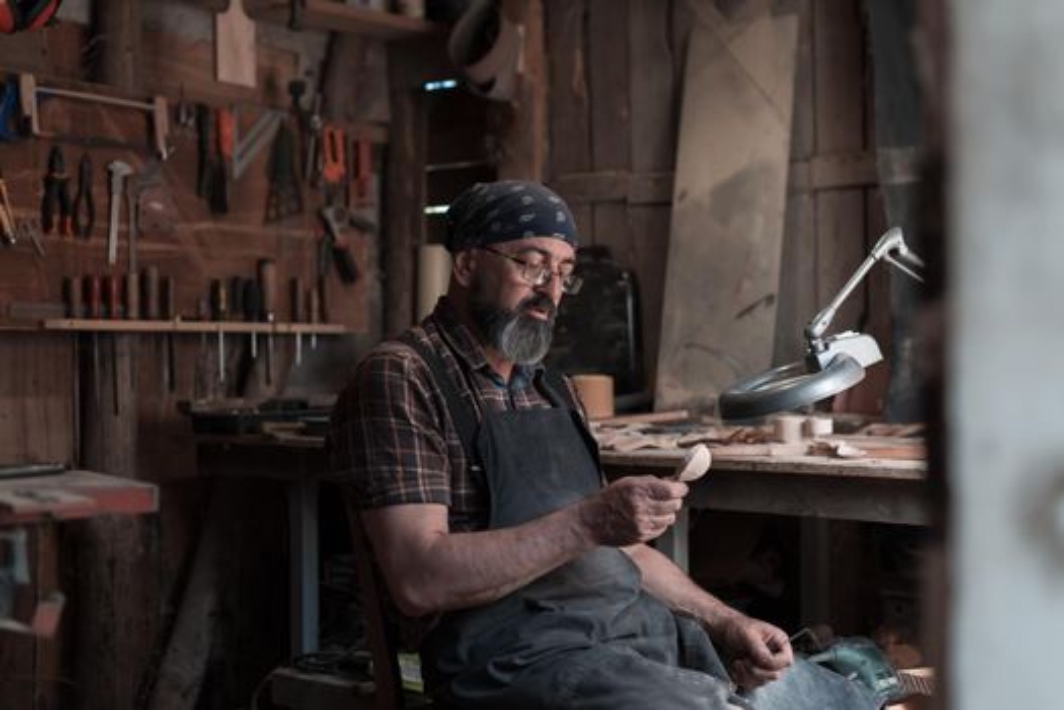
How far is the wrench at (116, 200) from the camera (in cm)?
448.8
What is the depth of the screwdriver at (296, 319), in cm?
504.7
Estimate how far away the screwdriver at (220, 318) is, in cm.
478.1
